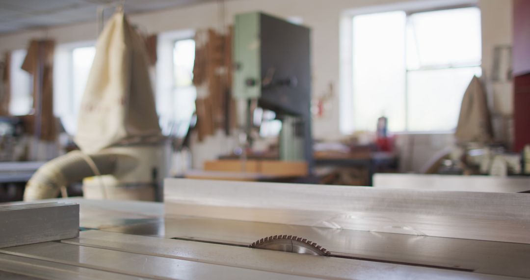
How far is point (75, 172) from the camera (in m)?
1.965
